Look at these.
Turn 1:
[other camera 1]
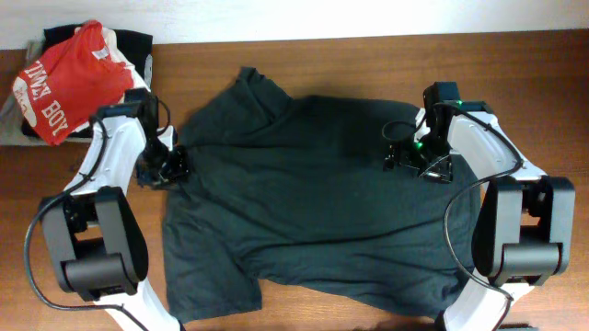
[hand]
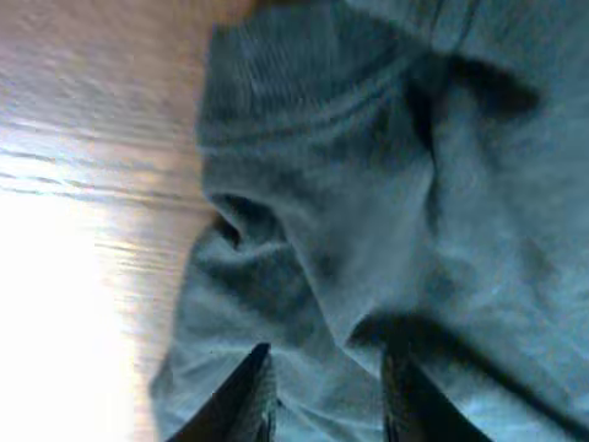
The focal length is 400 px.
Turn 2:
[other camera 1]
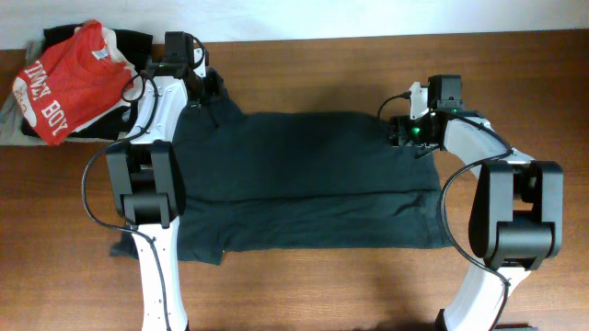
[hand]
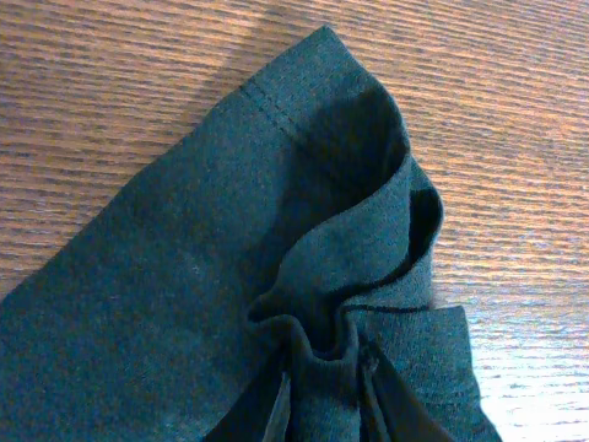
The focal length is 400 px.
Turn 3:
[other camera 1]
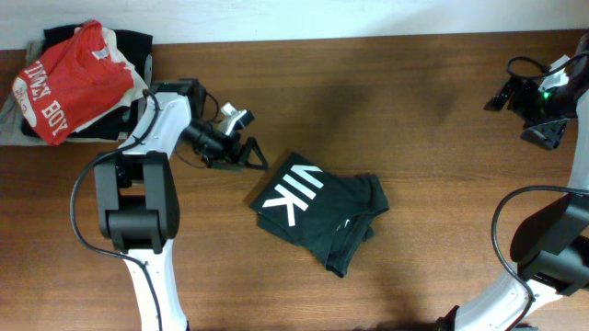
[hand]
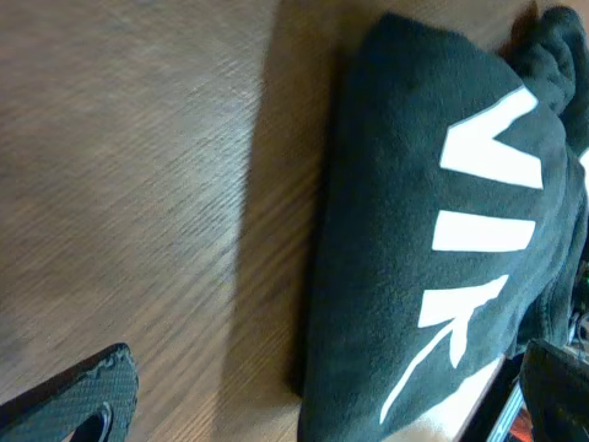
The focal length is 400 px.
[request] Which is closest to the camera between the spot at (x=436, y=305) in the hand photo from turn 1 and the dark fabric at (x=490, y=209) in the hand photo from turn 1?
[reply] dark fabric at (x=490, y=209) in the hand photo from turn 1
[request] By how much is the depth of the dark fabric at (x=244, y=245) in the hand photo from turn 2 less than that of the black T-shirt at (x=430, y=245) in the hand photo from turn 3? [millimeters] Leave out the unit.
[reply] 42
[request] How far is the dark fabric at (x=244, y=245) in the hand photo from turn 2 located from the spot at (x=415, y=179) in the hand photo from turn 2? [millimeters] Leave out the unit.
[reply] 47
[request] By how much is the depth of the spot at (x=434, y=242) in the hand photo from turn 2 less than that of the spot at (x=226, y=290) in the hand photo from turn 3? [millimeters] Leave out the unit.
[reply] 31
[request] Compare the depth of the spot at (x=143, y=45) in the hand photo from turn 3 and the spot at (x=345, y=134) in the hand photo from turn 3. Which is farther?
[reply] spot at (x=345, y=134) in the hand photo from turn 3
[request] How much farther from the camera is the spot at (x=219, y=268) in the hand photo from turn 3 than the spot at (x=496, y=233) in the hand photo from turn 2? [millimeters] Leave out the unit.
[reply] 24
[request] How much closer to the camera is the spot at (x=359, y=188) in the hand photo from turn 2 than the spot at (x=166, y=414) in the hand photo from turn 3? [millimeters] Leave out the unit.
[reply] 37
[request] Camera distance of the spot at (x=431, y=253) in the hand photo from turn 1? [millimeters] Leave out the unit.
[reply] 135
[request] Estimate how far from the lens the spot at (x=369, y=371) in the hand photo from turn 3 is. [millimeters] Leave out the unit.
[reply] 142
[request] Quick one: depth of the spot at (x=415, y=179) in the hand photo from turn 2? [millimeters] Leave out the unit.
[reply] 103
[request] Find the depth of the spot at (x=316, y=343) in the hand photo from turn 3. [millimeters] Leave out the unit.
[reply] 147
